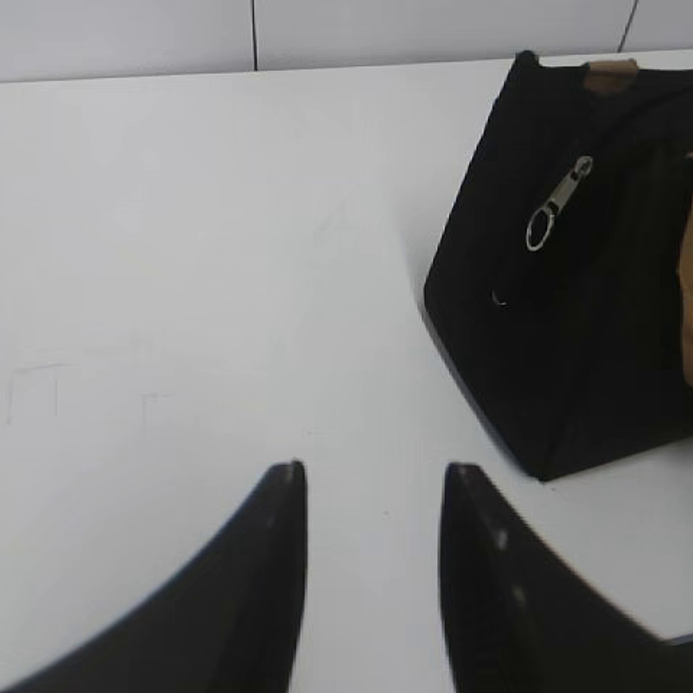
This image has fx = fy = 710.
Input: Looking at the gripper, is the bag at x=592, y=319 off to its left or its right?
Output: right
Input: how far do I still have to push forward to be even with the bag at x=592, y=319
Output: approximately 8.0 inches
